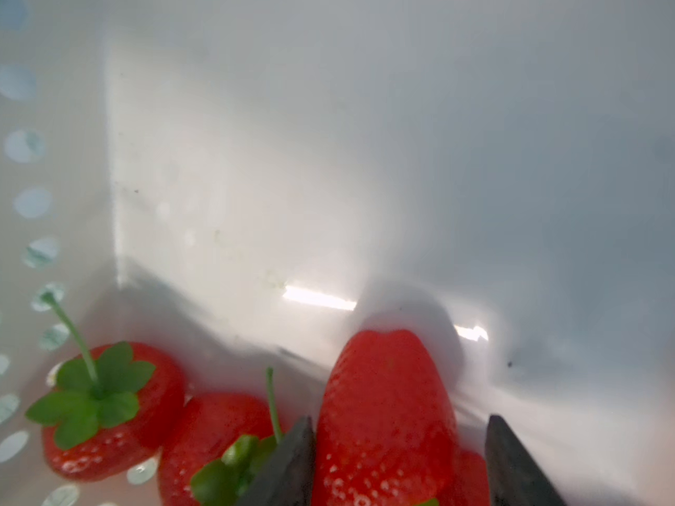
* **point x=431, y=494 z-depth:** 90 millimeters.
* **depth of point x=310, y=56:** 86 millimeters.
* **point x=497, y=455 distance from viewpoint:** 77 millimeters.
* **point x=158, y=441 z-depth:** 126 millimeters.
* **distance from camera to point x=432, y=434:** 88 millimeters.
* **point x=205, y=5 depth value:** 91 millimeters.
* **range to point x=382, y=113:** 85 millimeters.
